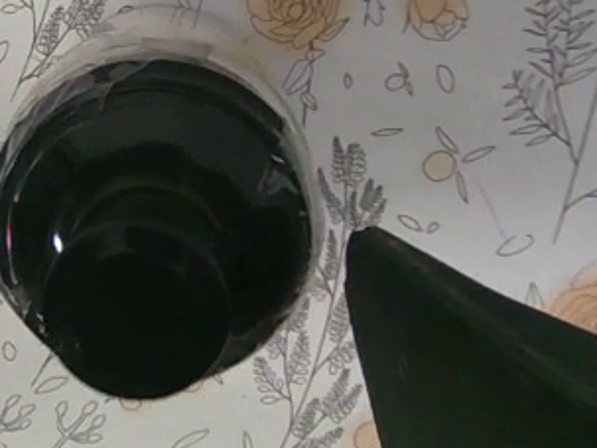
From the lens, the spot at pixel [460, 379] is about 10.9 cm away.
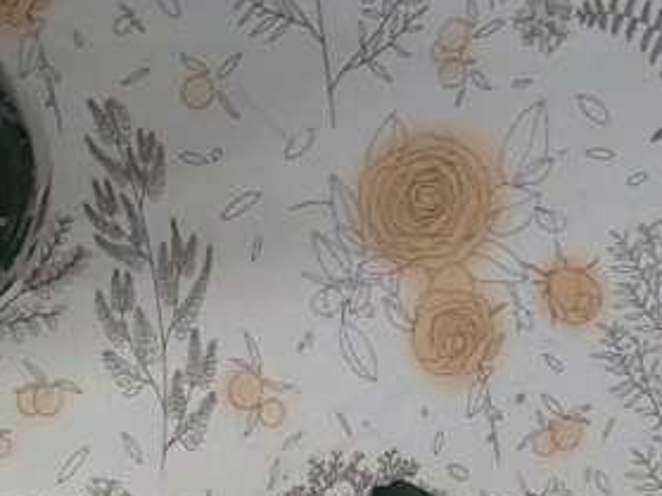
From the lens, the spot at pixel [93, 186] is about 29.0 cm away.
